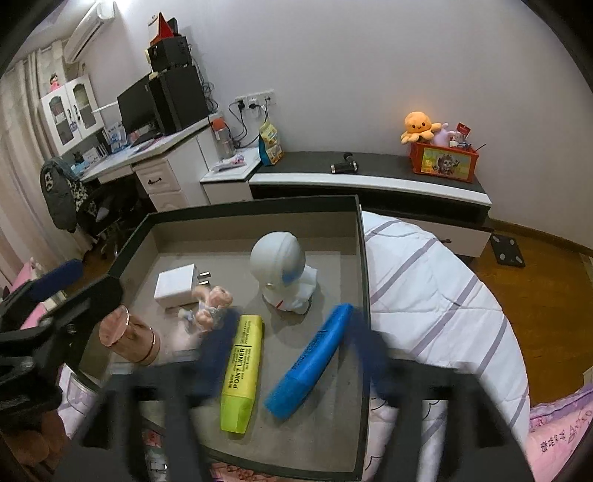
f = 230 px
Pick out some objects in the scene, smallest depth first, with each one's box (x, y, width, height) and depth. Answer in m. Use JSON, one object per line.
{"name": "gray rectangular tray", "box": [78, 196, 292, 284], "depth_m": 0.122}
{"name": "blue highlighter", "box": [264, 304, 90, 116], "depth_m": 0.132}
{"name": "yellow highlighter", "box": [220, 315, 43, 119], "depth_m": 0.142}
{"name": "rose gold metal cylinder", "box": [99, 305, 61, 60], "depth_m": 0.151}
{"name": "white astronaut figurine", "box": [250, 232, 67, 82], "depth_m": 0.164}
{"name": "small baby figurine", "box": [170, 285, 63, 66], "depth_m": 0.167}
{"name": "white power adapter", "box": [154, 264, 56, 44], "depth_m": 0.215}
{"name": "orange octopus plush", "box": [401, 111, 41, 33], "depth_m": 0.785}
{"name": "small baby figurine", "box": [449, 131, 15, 17], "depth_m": 0.807}
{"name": "black computer monitor", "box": [117, 75, 41, 60], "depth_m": 1.048}
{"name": "white power adapter", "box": [247, 96, 14, 22], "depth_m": 1.111}
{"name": "yellow snack bag", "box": [258, 120, 26, 46], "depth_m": 1.133}

